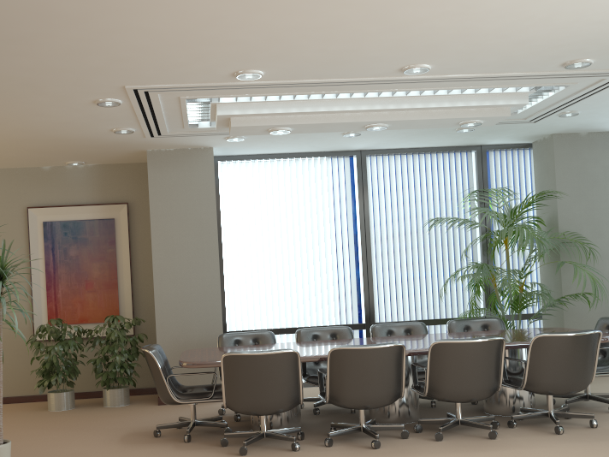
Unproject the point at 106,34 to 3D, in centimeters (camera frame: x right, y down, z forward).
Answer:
(-126, -123, 482)

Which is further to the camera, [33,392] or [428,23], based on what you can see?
[33,392]

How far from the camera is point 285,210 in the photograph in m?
9.95

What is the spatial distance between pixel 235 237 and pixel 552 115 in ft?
13.3

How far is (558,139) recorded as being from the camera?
9645 millimetres

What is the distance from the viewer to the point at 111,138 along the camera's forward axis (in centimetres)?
813

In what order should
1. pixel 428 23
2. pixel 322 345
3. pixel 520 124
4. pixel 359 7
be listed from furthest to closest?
pixel 520 124, pixel 322 345, pixel 428 23, pixel 359 7

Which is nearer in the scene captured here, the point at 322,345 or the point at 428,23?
the point at 428,23

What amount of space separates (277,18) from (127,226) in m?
5.57

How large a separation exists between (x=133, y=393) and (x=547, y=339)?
18.0 feet

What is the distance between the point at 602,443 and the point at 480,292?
3.48 metres

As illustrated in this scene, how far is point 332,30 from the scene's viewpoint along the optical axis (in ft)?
16.6

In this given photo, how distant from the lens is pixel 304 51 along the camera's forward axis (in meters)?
5.48

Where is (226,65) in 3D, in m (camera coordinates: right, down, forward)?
(-0.59, -1.21, 5.69)

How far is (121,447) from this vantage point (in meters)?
6.57

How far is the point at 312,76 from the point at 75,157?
165 inches

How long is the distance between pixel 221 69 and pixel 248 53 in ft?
1.43

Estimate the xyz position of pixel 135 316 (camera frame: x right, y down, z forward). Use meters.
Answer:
(-2.21, 1.15, 9.72)

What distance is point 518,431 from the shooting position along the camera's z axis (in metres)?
6.53

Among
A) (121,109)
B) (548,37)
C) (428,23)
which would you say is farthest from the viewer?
(121,109)

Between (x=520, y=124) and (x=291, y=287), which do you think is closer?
(x=520, y=124)

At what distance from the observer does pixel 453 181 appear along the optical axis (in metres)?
10.2

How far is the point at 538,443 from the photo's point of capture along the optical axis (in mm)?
6062
